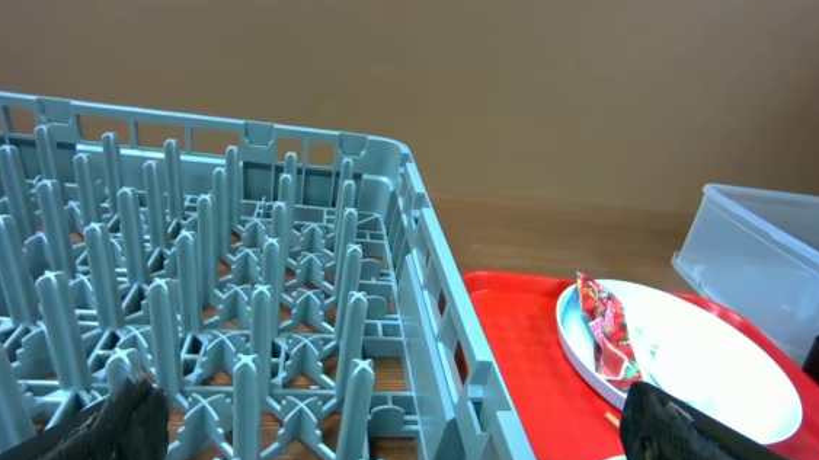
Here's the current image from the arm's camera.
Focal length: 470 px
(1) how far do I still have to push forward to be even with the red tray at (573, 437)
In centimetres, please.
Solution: ~15.3 cm.
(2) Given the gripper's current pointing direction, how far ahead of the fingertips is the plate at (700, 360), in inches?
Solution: ~9.6 in.
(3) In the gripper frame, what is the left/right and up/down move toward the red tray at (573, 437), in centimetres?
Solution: 12.0 cm right and 18.4 cm down.
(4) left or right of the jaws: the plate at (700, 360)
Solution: Right.
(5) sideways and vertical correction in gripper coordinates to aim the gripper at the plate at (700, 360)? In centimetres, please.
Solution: 26.2 cm right and 19.7 cm down.
